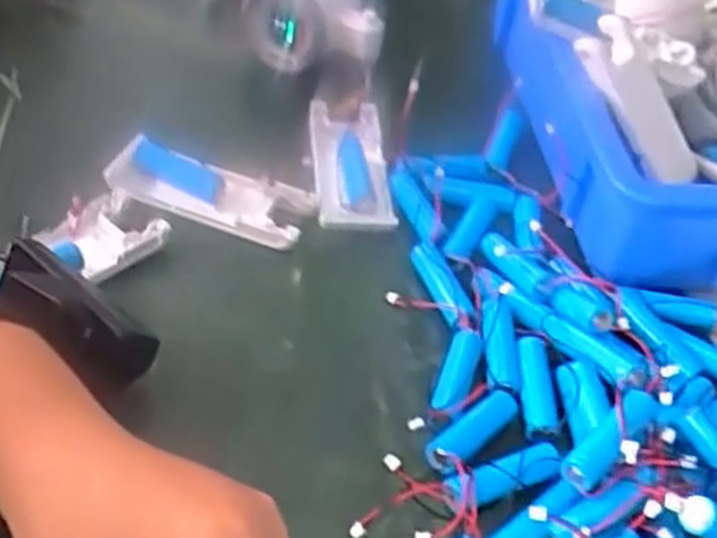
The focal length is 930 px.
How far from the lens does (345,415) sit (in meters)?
0.395

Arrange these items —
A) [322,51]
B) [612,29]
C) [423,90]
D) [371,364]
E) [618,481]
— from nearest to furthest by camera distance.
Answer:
[618,481] < [371,364] < [612,29] < [322,51] < [423,90]

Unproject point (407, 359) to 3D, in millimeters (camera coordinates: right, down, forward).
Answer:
(22, 41, 425)

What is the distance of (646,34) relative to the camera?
20.47 inches

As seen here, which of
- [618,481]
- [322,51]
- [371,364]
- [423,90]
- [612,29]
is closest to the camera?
[618,481]

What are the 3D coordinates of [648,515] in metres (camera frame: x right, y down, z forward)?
(0.110, 0.093, 0.350)

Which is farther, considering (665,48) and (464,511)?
(665,48)

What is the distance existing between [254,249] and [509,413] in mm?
152

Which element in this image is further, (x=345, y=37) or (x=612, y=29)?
(x=345, y=37)

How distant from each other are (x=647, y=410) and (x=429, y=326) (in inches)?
4.32

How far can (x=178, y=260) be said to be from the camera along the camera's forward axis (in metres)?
0.449

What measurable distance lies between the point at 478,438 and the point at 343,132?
21.3 cm

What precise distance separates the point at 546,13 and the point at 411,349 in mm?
201

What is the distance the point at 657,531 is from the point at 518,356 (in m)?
0.101

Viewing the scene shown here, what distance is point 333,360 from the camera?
0.419 m

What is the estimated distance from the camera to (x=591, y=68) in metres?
0.475

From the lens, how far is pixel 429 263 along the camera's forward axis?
45.9cm

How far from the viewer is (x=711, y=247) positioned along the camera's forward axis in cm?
44.6

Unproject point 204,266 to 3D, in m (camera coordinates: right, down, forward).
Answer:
(-0.075, -0.001, 0.449)

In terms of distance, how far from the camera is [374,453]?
15.03 inches

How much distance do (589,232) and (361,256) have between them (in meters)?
0.120

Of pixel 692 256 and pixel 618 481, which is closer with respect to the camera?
pixel 618 481

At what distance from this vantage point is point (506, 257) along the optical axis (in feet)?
1.473
